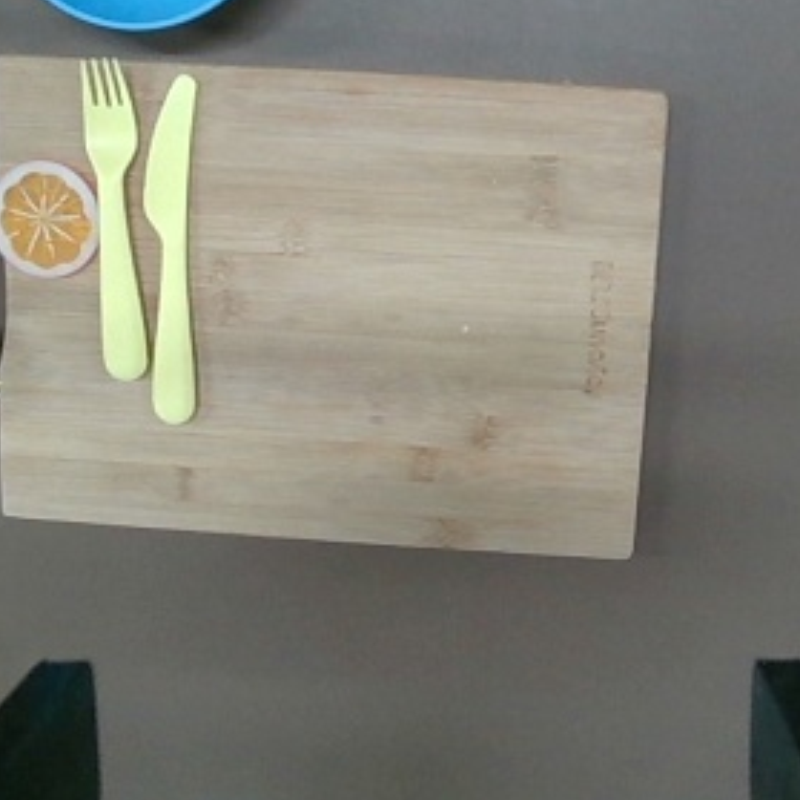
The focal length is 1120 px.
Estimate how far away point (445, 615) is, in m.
0.587
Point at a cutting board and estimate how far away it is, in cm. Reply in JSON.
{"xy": [420, 253], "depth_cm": 54.6}
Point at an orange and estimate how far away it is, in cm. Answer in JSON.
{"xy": [44, 210], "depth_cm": 54.6}
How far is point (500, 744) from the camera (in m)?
0.596
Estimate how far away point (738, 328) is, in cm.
56.1
